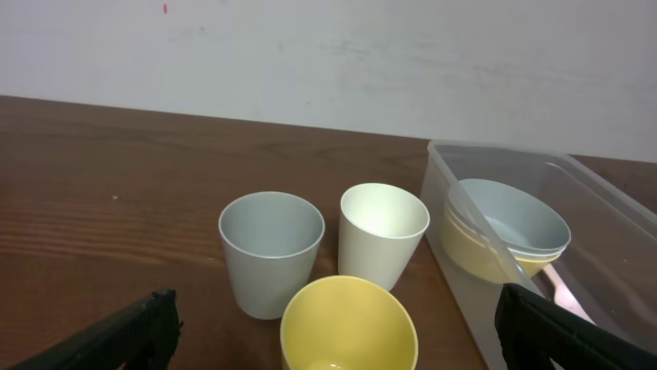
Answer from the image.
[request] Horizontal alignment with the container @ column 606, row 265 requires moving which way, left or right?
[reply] Right.
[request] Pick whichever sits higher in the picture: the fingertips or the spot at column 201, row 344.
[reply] The fingertips.
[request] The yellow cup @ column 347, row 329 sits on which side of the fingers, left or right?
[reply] Right.
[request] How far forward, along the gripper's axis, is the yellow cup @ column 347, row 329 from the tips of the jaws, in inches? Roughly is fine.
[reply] ~4 in.
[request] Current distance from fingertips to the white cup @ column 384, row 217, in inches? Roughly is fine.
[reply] ~9 in.
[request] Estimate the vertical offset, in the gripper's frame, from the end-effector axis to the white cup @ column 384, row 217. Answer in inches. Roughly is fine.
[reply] 4 in down.
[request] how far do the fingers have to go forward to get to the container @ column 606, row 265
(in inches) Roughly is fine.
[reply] ~8 in.
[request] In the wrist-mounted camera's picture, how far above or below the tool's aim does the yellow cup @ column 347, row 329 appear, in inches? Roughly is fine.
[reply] 5 in down.
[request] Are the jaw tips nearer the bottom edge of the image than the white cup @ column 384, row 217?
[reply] Yes.
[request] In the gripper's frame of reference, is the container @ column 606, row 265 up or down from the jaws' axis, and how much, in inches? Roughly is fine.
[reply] 6 in down.
